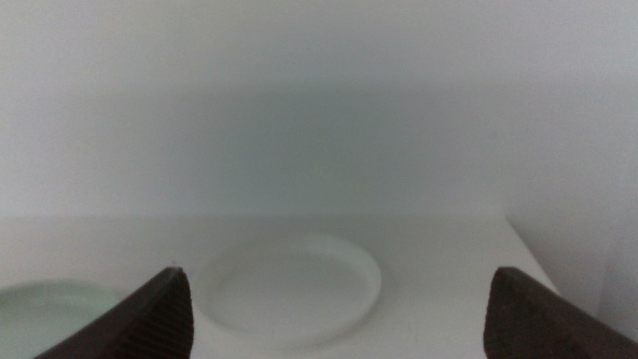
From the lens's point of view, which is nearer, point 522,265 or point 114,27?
point 522,265

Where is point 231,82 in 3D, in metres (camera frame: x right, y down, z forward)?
(-0.110, -0.121, 0.604)

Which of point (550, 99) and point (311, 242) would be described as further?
point (550, 99)

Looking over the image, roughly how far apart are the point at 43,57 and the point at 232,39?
23.9 centimetres

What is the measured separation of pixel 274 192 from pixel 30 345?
0.329 metres

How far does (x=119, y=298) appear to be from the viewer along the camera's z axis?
46.6 centimetres

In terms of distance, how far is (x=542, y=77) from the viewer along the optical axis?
1.943 ft

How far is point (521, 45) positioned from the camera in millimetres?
580

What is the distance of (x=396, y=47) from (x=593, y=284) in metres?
0.428

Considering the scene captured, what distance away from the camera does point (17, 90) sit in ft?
2.016

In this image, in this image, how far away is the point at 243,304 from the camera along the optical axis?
469mm

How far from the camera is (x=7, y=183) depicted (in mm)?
661

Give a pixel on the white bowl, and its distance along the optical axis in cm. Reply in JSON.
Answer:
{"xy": [291, 286], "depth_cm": 49.7}

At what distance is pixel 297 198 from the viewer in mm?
656

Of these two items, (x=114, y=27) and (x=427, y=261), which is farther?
(x=114, y=27)

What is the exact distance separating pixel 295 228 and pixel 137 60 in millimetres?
288

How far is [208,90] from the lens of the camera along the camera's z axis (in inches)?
23.94

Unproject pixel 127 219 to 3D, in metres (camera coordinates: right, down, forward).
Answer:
(-0.263, 0.055, 0.664)
